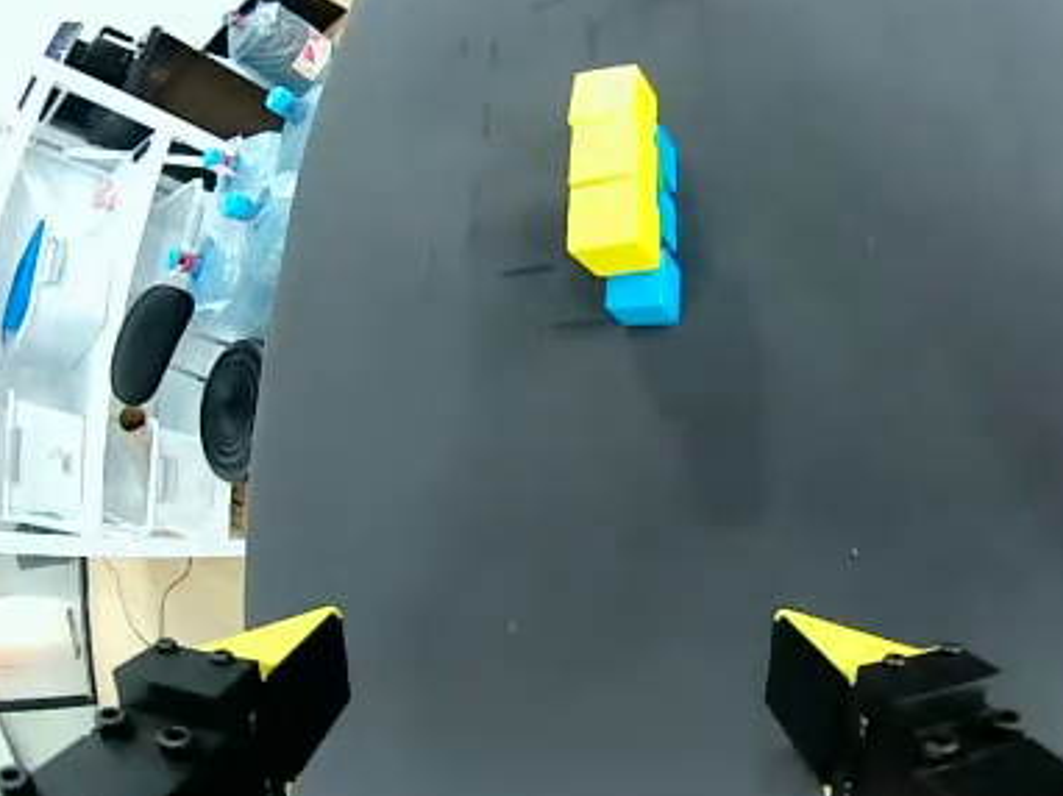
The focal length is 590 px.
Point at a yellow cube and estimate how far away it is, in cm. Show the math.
Pixel: (616, 218)
Endpoints: (612, 179), (612, 274)
Apparent span = 274 - 179 = 95 px
Real span ≈ 3.9 cm
Depth = focal length * real span / apparent span = 590 * 3.9 / 95 = 24.2 cm
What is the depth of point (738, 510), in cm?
26.9
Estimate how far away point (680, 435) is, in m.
0.289
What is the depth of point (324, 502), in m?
0.399
